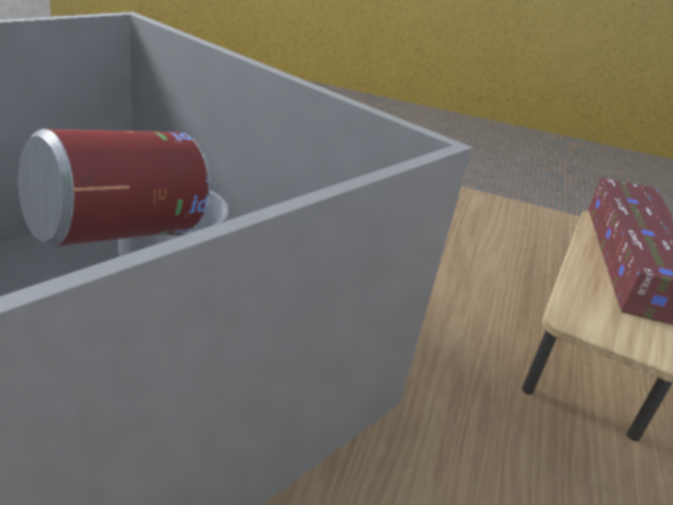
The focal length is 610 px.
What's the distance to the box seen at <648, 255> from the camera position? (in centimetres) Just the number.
51.1

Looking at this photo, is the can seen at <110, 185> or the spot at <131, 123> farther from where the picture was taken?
spot at <131, 123>

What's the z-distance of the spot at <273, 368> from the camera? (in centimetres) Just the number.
32.9

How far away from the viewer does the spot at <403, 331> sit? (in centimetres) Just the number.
43.6

